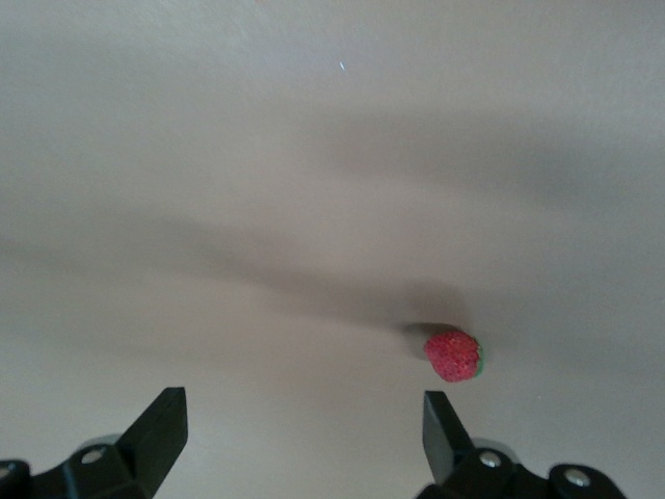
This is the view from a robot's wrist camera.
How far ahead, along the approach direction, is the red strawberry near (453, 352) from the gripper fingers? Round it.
8 cm

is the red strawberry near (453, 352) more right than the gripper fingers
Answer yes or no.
yes

